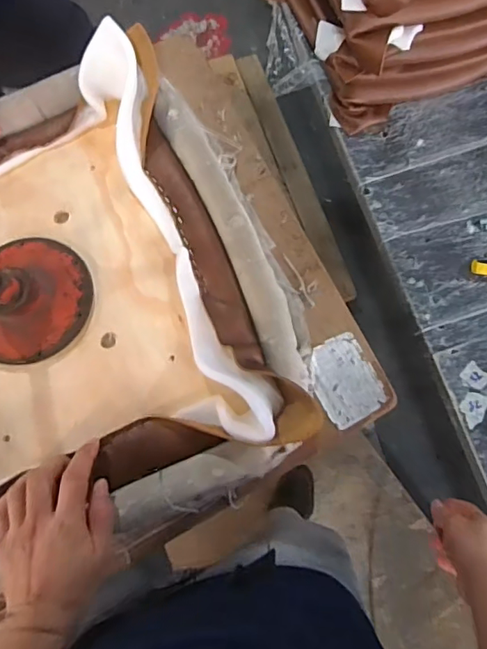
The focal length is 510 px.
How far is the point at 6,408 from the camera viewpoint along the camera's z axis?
0.612 meters

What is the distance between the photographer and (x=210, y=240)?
618 millimetres

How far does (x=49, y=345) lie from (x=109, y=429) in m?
0.115

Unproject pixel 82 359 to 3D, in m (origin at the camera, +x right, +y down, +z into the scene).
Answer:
(-0.178, 0.034, 0.613)

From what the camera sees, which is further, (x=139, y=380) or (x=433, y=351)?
(x=433, y=351)

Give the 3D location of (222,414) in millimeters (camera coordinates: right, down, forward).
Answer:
(-18, 90, 560)

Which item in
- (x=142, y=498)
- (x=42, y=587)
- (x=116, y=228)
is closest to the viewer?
(x=42, y=587)

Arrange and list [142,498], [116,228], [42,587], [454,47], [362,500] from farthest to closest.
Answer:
[362,500] → [454,47] → [116,228] → [142,498] → [42,587]

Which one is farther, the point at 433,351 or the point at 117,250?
the point at 433,351

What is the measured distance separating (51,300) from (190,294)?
6.15 inches

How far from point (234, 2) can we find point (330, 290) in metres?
1.864

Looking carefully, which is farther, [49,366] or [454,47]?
[454,47]

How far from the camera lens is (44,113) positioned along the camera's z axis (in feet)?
2.213

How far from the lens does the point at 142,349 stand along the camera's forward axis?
0.613m

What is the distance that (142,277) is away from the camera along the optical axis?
24.35 inches

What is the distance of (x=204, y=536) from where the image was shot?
1238 mm

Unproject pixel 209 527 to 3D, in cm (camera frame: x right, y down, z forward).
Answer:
(-6.7, 44.3, 124.4)

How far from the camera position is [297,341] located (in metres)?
0.635

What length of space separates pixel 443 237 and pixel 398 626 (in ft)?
3.080

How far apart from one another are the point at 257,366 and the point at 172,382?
104 mm

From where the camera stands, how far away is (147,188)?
631 mm

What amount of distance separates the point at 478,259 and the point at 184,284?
61.9 cm

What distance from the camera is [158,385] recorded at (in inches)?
23.93
